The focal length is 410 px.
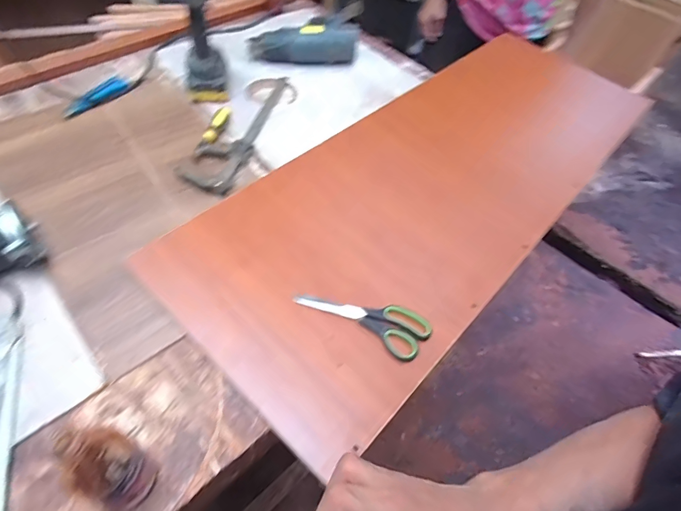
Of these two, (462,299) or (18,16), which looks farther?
(18,16)

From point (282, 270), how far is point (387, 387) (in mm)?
227

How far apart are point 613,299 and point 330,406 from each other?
173.1cm

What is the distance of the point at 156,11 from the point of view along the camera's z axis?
5.381 feet

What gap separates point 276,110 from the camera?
0.891 meters

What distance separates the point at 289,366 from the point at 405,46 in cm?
229.6

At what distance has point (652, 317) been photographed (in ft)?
5.700

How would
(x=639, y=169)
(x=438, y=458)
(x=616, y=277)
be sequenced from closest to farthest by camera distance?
(x=438, y=458)
(x=616, y=277)
(x=639, y=169)

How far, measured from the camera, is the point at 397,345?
0.554m

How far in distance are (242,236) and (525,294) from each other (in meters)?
1.419

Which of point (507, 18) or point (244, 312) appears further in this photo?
point (507, 18)

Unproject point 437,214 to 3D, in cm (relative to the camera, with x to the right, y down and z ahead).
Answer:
(17.1, -7.1, 72.4)

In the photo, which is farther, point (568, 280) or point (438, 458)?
point (568, 280)

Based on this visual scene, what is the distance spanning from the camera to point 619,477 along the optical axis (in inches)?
12.58

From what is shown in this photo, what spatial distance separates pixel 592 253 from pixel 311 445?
1.985m

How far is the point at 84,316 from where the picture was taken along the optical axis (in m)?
0.558

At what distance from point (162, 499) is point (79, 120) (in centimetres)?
69.8

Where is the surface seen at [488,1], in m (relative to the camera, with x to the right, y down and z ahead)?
(0.472, -0.810, 1.310)

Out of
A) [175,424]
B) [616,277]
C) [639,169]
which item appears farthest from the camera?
[639,169]

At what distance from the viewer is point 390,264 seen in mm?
655

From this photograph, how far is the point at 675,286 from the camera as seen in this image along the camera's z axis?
1.923m

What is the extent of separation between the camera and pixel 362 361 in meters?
0.543

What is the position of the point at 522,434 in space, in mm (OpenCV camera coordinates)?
(598, 586, 1345)
